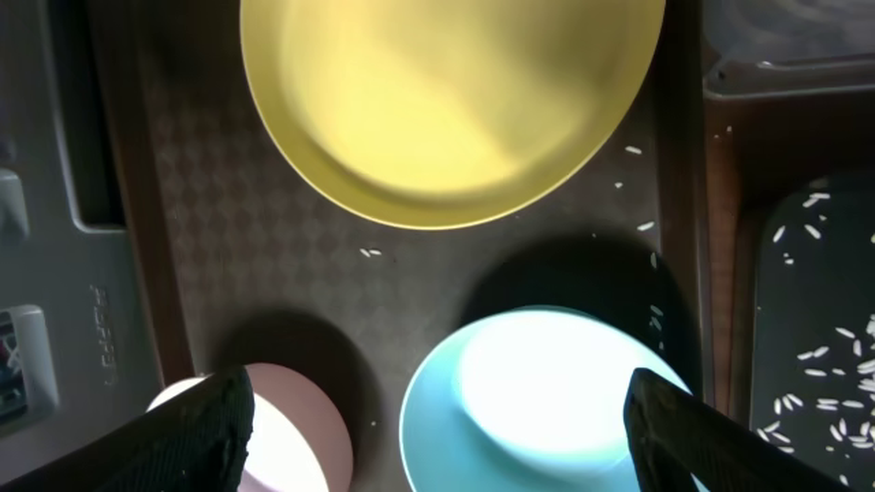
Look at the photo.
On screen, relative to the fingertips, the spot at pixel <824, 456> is lower.
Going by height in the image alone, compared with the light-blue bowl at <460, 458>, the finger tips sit higher.
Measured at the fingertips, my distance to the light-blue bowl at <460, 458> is 13.7 cm.
